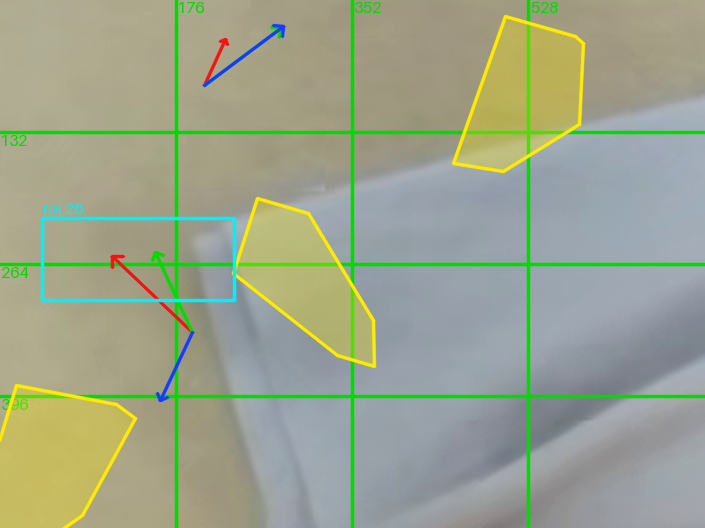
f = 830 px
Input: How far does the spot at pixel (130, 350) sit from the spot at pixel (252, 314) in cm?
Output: 3.8 cm
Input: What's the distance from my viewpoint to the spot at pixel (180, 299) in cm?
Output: 24.7 cm
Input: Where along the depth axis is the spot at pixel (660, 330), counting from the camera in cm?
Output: 24.4 cm
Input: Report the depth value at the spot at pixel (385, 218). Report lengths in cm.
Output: 26.0 cm
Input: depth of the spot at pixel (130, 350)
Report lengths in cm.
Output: 24.0 cm
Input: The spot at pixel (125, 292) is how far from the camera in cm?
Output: 24.8 cm
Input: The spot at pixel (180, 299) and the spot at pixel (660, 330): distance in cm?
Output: 14.8 cm
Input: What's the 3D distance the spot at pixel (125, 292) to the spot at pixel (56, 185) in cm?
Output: 4.9 cm
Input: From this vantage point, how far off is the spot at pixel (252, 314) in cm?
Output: 24.5 cm
